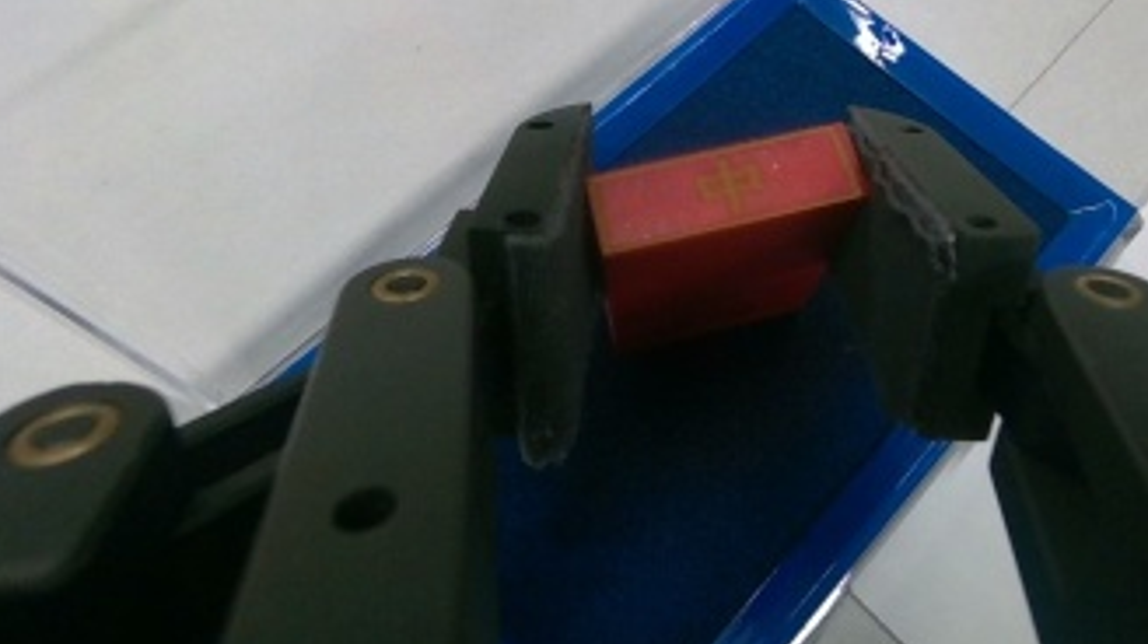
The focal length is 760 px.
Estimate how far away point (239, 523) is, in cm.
6.1
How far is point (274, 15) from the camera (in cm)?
16.4
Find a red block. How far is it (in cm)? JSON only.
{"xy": [722, 232], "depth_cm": 8.2}
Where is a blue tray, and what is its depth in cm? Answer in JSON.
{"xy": [971, 127], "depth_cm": 14.3}
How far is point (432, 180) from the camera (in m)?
0.15
